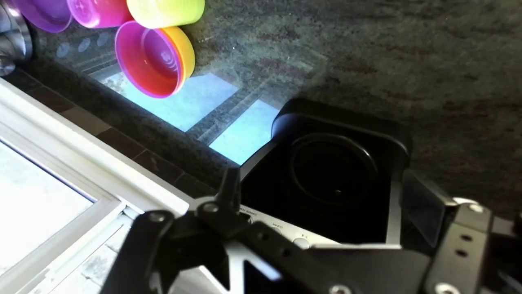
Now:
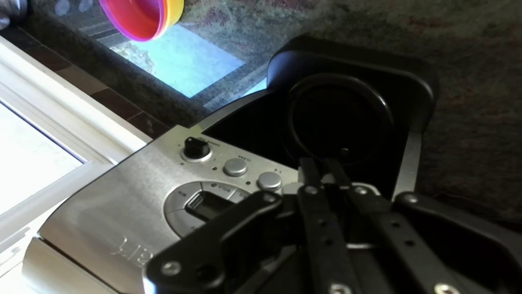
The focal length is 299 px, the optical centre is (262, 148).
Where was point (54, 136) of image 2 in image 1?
[62, 177]
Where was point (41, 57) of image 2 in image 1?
[45, 99]
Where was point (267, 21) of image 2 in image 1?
[270, 84]
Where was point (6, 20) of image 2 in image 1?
[12, 67]
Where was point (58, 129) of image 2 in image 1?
[65, 169]
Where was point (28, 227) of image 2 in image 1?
[48, 269]
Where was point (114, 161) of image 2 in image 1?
[122, 199]
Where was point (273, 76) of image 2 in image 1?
[277, 132]
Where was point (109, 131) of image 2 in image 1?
[117, 170]
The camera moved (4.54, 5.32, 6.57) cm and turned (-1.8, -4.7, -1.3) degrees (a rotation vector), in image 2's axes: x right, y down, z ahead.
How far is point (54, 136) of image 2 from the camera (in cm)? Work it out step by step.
Same point in image 1: (62, 177)
Lens distortion: small
Corrected for the turn = (62, 177) rotated by (1.8, 4.7, 1.3) degrees = (96, 162)
Shift in x = 96 − 54 = 42 px
Pixels from centre = 96 − 262 = -166 px
Depth = (focal length × move right − pixels from centre × move ahead) / shift = (299 × 4.54 − (-166) × 6.57) / 42 = (1357.46 − (-1090.62)) / 42 = 2448.08 / 42 = 58.3 cm
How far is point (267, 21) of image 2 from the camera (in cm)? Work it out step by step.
Same point in image 1: (270, 84)
Lens distortion: small
Corrected for the turn = (270, 84) rotated by (1.8, 4.7, 1.3) degrees = (296, 74)
Shift in y = 74 − 21 = 53 px
Pixels from centre = 74 − 148 = -74 px
Depth = (focal length × move down − pixels from centre × move ahead) / shift = (299 × 5.32 − (-74) × 6.57) / 53 = (1590.68 − (-486.18)) / 53 = 2076.86 / 53 = 39.2 cm
